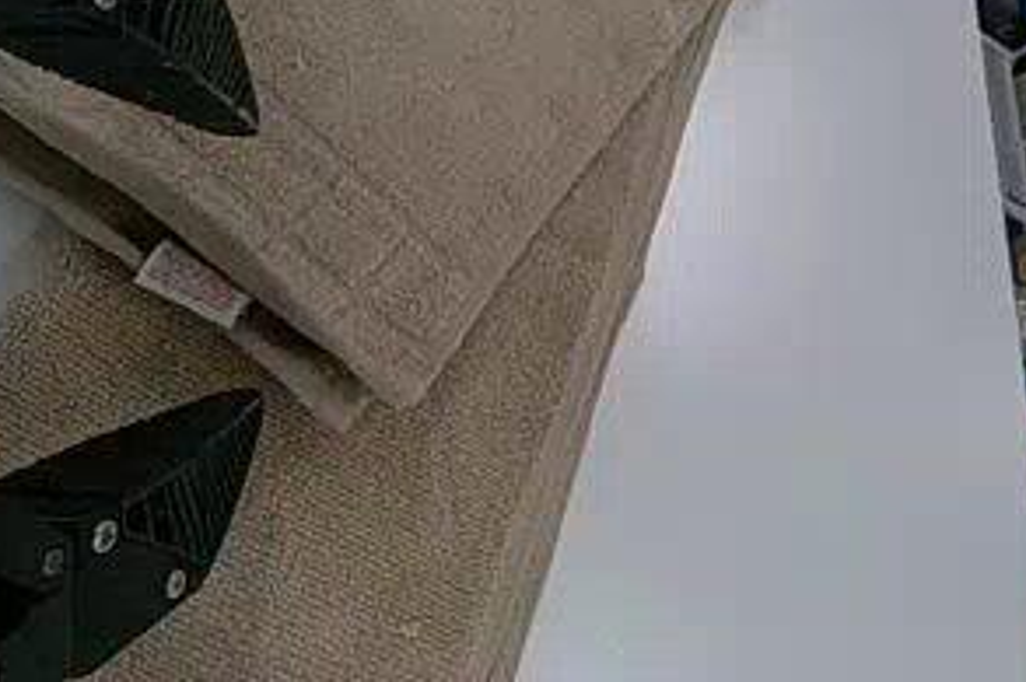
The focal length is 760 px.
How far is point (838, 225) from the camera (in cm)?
37.6
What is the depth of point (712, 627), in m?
0.27
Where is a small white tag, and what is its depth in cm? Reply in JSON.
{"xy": [194, 281], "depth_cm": 20.1}
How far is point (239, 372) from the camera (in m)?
0.22
